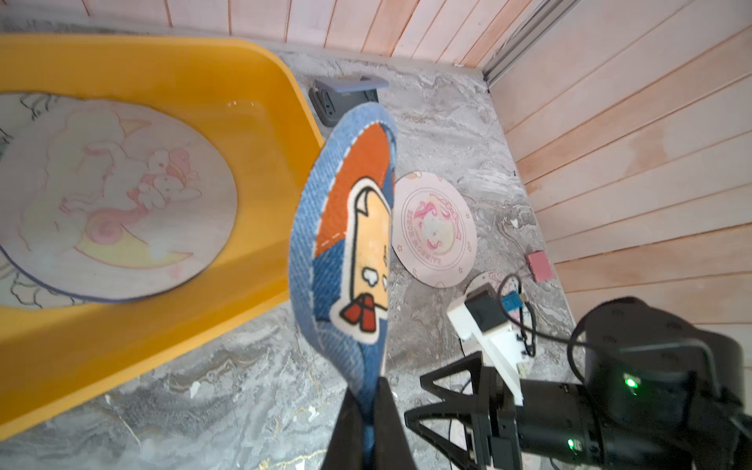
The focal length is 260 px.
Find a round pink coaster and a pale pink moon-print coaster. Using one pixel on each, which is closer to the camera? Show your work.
Round pink coaster: at (435, 230), depth ≈ 40.9 cm
Pale pink moon-print coaster: at (117, 199), depth ≈ 23.3 cm
Compare the depths: 23.3 < 40.9
Closer to the camera: pale pink moon-print coaster
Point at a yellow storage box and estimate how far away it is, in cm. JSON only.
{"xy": [171, 53], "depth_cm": 24.5}
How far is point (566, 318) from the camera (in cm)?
50.0
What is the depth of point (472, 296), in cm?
23.7
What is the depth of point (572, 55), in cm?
48.0
